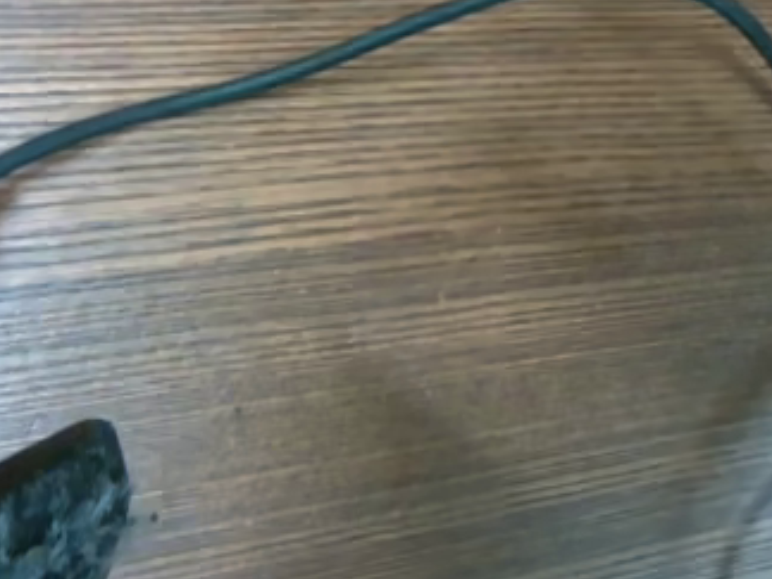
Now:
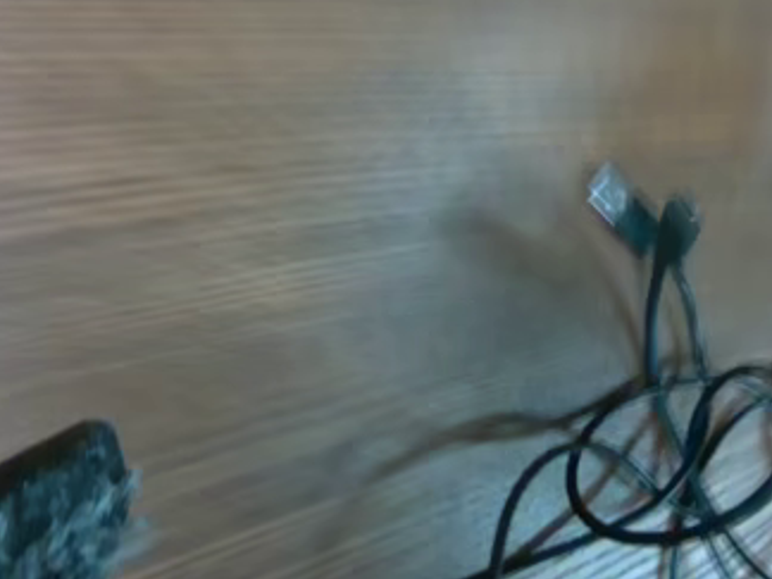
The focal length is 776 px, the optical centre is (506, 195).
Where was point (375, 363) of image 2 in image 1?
[601, 421]
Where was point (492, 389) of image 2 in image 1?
[743, 465]
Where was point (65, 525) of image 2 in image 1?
on the gripper
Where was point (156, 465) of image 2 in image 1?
[361, 511]
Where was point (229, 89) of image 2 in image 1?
[446, 115]
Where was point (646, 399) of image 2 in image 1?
out of view
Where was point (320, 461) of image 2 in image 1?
[536, 528]
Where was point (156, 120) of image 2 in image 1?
[372, 147]
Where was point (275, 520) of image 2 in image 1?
out of view
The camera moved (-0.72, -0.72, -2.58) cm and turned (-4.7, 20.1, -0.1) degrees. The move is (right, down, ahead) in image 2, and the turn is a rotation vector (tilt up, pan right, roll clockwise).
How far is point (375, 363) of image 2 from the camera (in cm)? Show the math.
Match in image 1: (601, 421)
Lens distortion: small
Without the rotation = (601, 421) rotated by (4.7, -20.1, 0.1) degrees = (325, 356)
Shift in x = 325 - 375 = -50 px
Pixels from centre = 325 - 506 = -181 px
Depth = (focal length * move right - pixels from centre * move ahead) / shift = (776 * (-0.72) - (-181) * (-2.58)) / (-50) = (-558.72 - 466.98) / (-50) = -1025.7 / (-50) = 20.5 cm
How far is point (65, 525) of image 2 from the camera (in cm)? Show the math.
Match in image 1: it moves with the camera, so can't triangulate
Depth ~ 8.2 cm
